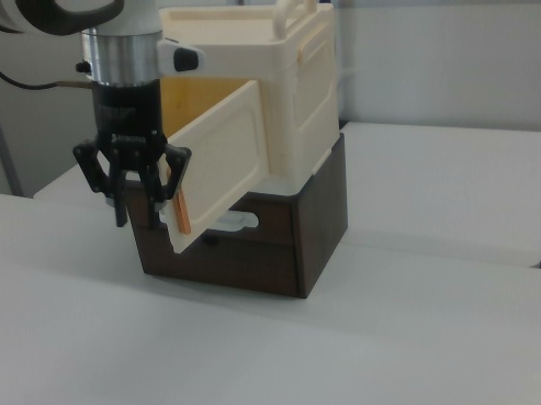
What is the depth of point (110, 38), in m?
0.679
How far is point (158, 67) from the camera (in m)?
0.717
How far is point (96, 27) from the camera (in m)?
0.677
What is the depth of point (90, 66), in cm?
70.4
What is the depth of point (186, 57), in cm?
73.4
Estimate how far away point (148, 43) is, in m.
0.694
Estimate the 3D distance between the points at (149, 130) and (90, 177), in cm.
9.9
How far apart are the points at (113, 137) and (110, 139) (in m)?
0.005
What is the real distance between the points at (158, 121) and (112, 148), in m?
0.062
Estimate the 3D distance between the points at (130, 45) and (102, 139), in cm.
12.5
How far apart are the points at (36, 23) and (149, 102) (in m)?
0.153
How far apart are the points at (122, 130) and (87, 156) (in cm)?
7.6
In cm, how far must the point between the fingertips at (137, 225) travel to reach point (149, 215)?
3.0
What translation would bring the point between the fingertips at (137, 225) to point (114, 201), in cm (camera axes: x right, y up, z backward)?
-2.5, 2.8, 2.0
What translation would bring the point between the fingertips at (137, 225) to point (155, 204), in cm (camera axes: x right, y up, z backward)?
2.5, 2.3, 2.6
